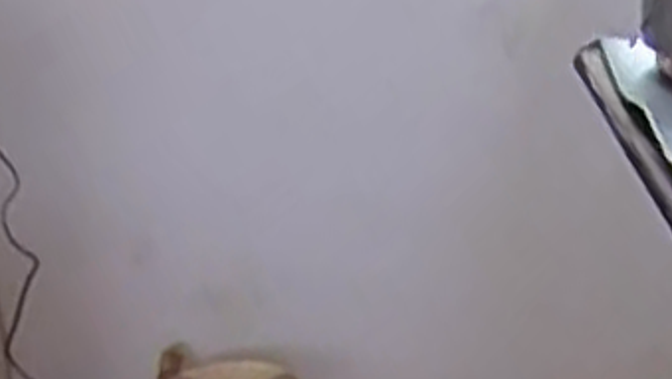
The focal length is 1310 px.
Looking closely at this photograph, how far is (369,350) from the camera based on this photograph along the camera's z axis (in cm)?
210.8

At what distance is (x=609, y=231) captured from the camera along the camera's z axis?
6.771 feet

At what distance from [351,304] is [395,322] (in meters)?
0.079

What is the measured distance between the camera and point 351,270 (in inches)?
82.13

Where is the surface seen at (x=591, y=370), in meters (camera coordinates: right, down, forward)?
(0.407, 0.287, 2.109)

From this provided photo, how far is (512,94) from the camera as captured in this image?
2.022m

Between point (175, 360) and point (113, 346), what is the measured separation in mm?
93

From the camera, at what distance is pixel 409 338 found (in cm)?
212.0

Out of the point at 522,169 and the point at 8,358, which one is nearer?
the point at 8,358

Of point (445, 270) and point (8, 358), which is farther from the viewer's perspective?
point (445, 270)

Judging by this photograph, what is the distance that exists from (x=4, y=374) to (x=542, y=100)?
0.888 m

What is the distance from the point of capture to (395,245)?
210.7cm

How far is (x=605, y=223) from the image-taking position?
2.061m

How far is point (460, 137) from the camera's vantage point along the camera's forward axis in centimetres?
205.9

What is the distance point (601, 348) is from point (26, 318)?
898 millimetres

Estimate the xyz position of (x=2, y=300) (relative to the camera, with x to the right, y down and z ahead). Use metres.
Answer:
(-0.445, 0.148, 1.756)

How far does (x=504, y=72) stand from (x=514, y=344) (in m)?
0.446

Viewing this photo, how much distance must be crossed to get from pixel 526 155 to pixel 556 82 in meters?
0.125

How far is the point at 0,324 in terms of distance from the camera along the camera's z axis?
175.8 centimetres

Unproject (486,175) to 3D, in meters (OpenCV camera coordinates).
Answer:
(0.237, -0.022, 2.067)
